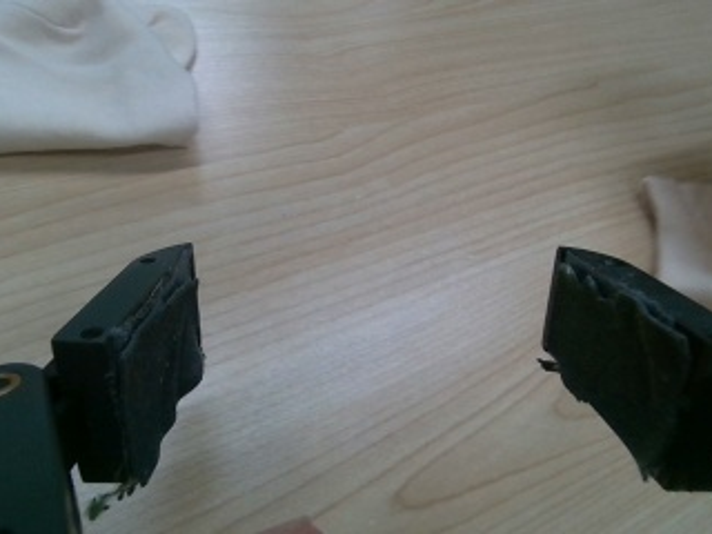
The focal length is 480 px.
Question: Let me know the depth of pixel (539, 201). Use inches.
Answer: 8.0

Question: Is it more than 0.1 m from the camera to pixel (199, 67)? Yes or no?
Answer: yes

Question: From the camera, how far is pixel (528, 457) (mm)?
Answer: 141

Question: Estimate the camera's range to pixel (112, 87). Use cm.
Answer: 16.0

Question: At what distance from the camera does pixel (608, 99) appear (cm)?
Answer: 26.1

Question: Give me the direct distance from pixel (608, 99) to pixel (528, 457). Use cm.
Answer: 20.4

